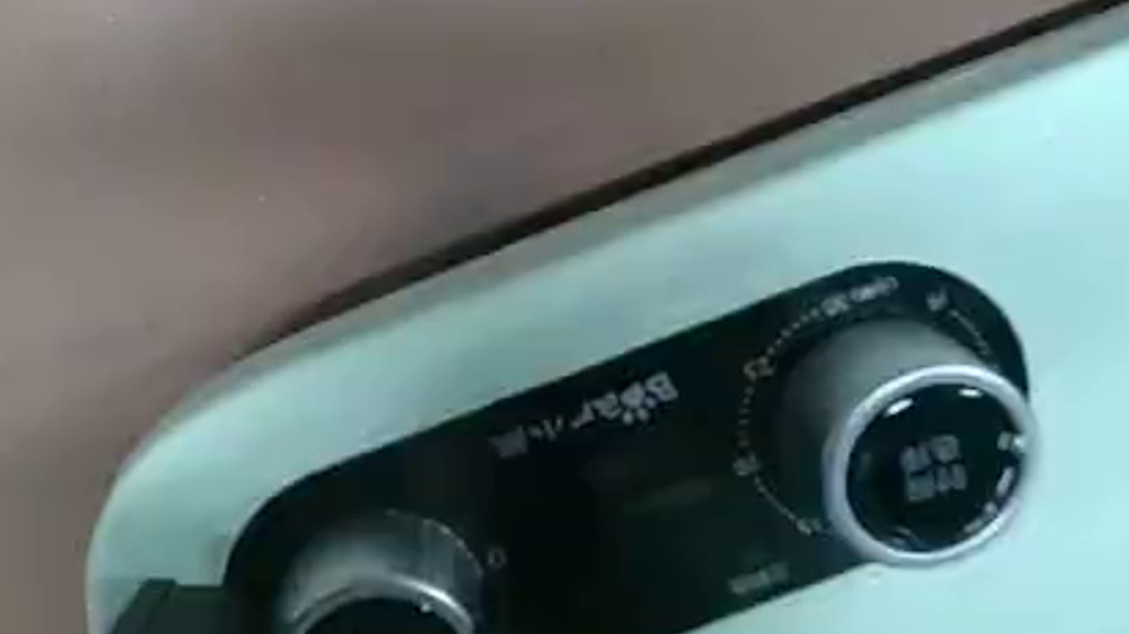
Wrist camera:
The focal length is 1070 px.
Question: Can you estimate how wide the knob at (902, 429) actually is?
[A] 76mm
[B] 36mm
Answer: [B] 36mm

